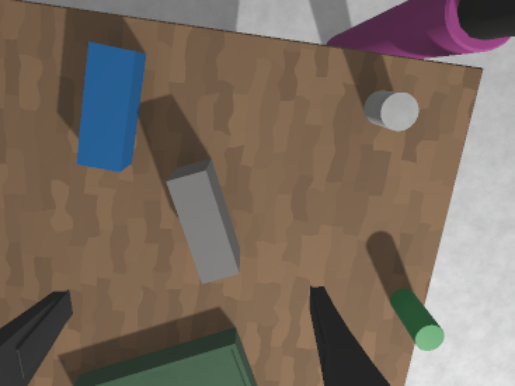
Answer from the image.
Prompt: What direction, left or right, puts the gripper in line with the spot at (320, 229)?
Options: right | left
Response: right

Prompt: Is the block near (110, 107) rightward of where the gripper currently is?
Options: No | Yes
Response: No

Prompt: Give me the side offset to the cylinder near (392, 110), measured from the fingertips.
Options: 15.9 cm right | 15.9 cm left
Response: 15.9 cm right

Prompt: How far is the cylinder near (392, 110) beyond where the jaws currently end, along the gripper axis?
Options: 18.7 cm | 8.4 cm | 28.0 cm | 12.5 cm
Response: 28.0 cm

